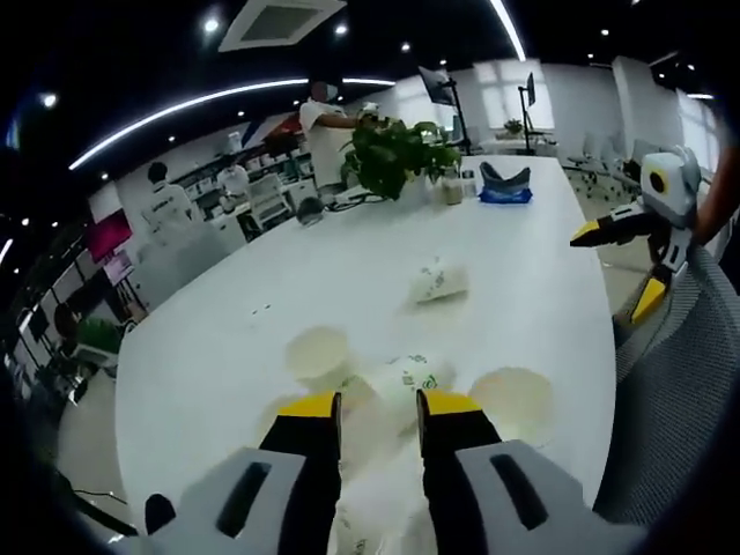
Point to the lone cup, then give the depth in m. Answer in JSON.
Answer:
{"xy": [439, 281], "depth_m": 0.345}

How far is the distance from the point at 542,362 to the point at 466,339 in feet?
0.352

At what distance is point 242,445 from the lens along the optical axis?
21.8 cm

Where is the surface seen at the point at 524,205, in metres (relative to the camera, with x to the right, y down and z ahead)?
(0.454, -0.219, 0.622)

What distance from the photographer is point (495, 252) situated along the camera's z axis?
448 millimetres

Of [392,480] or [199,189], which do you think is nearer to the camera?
[392,480]

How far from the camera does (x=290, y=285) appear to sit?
0.547 metres

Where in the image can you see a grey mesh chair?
(682, 393)

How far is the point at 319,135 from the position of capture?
1391mm

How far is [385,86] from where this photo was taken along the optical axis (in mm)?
4716

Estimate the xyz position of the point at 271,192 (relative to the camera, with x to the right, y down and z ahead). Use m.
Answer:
(-1.320, -1.072, 2.766)

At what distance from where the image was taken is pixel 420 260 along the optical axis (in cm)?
49.6

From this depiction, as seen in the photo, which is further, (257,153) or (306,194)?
(257,153)

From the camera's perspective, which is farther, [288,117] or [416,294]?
[288,117]

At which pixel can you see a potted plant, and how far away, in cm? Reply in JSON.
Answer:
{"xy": [393, 156], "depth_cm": 64.4}

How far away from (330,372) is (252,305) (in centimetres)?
38.8

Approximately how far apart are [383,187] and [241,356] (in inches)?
24.80

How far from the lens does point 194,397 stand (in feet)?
0.966

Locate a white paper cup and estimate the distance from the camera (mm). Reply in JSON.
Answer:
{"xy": [404, 378], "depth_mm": 201}

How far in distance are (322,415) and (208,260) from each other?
1063 millimetres

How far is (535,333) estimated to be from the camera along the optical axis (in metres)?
0.265
